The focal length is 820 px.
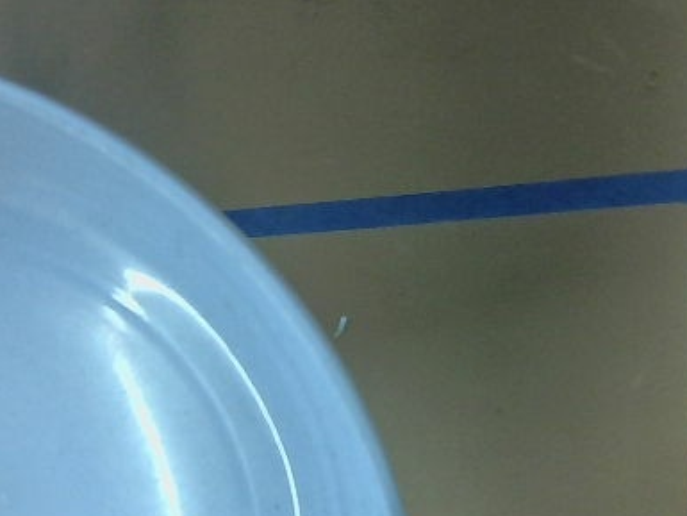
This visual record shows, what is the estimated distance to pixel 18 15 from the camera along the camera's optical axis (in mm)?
262

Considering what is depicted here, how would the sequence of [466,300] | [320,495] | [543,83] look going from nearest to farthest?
[320,495]
[543,83]
[466,300]

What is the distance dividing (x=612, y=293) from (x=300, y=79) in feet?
0.388

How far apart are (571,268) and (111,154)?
14.9cm

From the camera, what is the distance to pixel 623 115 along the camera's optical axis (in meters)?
0.243

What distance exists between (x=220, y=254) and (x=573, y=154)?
0.122m

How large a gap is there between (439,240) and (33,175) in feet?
0.422

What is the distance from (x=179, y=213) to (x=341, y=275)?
0.332ft

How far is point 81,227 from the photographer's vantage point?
18.7 centimetres

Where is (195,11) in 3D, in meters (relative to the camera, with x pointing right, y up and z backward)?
(-0.044, 0.074, -0.253)

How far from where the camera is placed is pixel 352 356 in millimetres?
281

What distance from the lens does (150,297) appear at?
7.57 inches

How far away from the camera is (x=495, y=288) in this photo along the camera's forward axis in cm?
26.6

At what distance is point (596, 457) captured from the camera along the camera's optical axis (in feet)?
0.916

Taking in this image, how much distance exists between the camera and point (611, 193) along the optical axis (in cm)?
25.1

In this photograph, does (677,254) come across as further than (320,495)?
Yes

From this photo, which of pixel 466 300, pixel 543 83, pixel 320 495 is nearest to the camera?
pixel 320 495

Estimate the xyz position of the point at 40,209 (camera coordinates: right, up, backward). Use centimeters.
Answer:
(-6.7, 1.1, -18.5)

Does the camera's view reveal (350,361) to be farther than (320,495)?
Yes

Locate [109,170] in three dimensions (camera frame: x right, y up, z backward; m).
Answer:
(-0.050, 0.019, -0.178)

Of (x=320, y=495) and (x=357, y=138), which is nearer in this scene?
(x=320, y=495)

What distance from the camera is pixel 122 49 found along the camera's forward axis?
0.260 metres

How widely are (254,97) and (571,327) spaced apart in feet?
0.409
